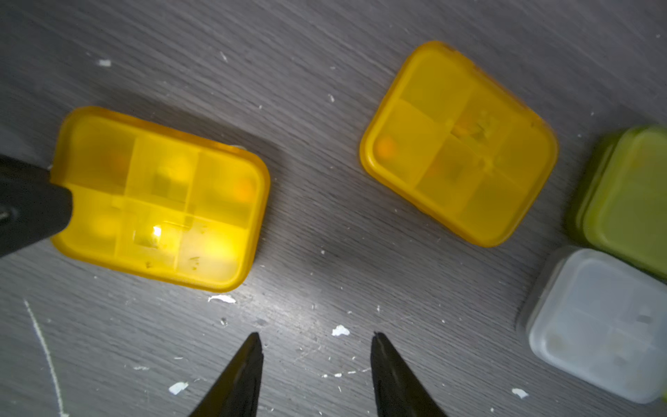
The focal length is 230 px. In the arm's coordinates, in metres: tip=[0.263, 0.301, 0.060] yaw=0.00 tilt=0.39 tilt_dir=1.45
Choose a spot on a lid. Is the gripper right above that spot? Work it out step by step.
Lid: pixel (170, 193)
Spot straight below the gripper: (322, 292)
Offset right in the picture ≈ -0.074 m
Offset up in the picture ≈ 0.056 m
Picture right, in the arm's axes = (cos(yaw), sin(yaw)) = (cos(0.00), sin(0.00)) = (1.000, 0.000)
Picture up, in the arm's axes = (-sin(yaw), cos(yaw)) = (0.000, 1.000)
Move = offset right × picture right + offset up × picture up = -0.074 × (1.000, 0.000) + 0.056 × (0.000, 1.000) = (-0.074, 0.056) m
New position = tip + move = (0.263, 0.301) + (-0.074, 0.056) = (0.189, 0.357) m
Length of the move = √((-0.074)² + 0.056²) = 0.093 m
Lined up (within 0.02 m)? 0.093 ≥ 0.02, so no
